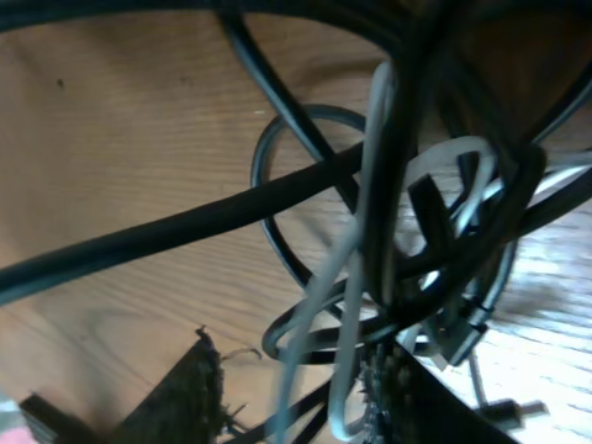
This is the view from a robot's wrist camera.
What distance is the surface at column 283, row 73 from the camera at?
Roughly 14.7 centimeters

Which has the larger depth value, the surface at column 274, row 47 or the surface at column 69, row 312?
The surface at column 69, row 312

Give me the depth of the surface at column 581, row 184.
Roughly 10.9 centimeters

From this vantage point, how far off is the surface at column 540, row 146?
Roughly 11.4 centimeters

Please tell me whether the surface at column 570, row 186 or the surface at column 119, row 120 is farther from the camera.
The surface at column 119, row 120

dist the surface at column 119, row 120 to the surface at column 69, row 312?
Roughly 21.5 centimeters

